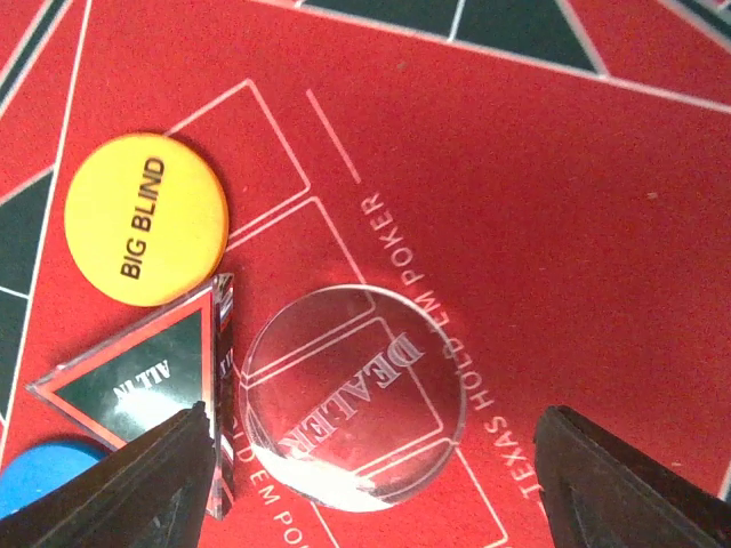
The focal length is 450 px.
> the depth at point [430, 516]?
5in, roughly.
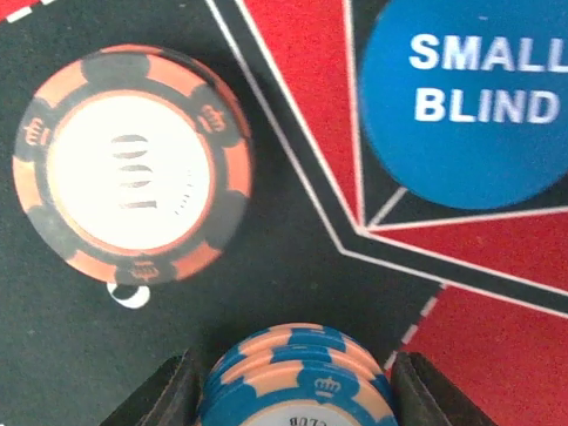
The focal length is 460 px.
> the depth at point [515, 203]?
4in, roughly.
